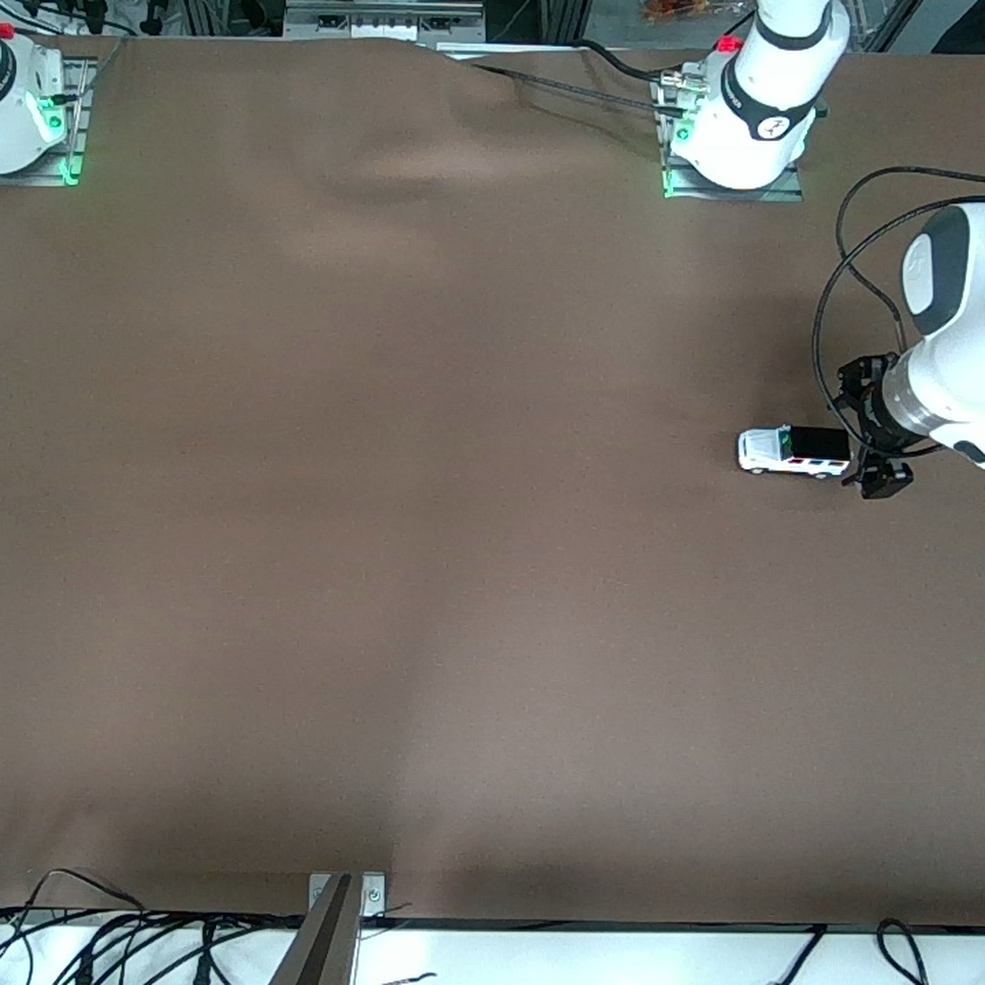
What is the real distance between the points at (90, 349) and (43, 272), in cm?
13.6
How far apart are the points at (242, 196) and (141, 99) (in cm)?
23.0
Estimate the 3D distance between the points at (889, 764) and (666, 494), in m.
0.386
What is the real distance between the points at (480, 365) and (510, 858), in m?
0.594
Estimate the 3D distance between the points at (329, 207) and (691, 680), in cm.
76.4
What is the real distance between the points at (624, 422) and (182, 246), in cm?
63.2
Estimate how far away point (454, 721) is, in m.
1.020
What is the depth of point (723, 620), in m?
1.052
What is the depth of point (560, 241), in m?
1.218
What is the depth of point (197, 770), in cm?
100.3
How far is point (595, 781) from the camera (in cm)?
99.7
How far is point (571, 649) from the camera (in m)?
1.045
